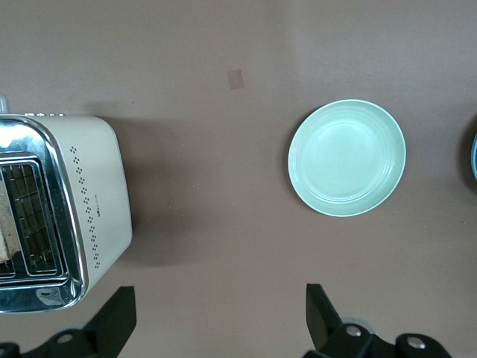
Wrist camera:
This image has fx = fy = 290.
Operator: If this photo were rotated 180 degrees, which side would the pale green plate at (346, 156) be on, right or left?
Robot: left
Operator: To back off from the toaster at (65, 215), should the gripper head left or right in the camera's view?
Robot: right
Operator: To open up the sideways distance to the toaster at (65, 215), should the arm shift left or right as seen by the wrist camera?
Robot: right
